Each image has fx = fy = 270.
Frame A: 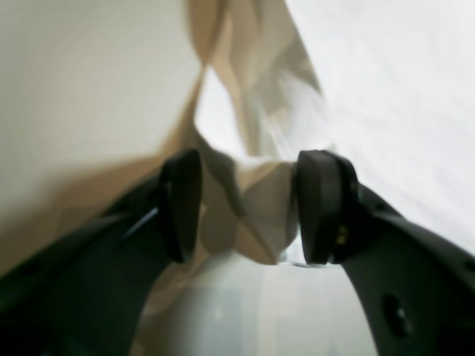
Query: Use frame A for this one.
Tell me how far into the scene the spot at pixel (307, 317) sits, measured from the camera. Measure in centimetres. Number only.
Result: 14.0
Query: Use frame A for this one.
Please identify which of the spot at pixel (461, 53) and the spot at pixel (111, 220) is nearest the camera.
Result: spot at pixel (111, 220)
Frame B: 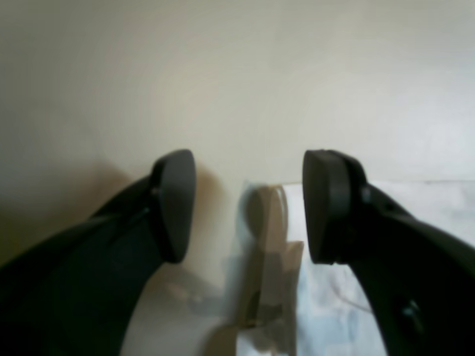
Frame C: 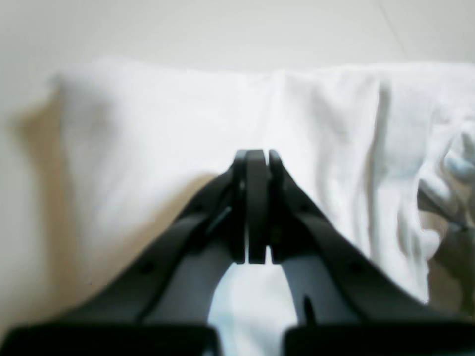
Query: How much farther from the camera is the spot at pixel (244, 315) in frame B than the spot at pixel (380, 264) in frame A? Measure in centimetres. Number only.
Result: 11.4
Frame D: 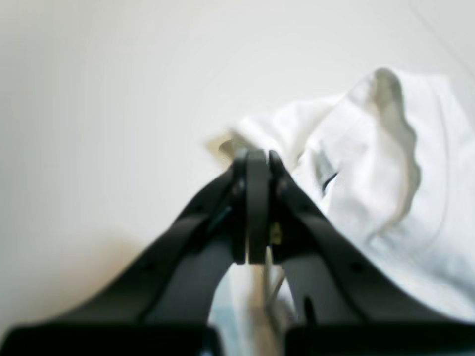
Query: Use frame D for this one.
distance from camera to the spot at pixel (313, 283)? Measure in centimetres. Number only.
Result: 7.1
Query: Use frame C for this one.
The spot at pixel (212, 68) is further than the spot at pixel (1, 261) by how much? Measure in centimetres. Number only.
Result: 5.0
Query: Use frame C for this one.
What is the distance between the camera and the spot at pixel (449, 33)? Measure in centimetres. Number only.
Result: 28.9
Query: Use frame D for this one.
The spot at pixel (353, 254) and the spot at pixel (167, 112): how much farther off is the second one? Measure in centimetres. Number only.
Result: 15.8
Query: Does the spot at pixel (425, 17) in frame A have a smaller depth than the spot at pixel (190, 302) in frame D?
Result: no
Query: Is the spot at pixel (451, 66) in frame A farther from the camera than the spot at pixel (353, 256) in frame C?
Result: yes
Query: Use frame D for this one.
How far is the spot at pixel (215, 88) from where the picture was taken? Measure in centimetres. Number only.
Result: 23.2
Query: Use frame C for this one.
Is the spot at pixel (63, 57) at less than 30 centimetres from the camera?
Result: yes
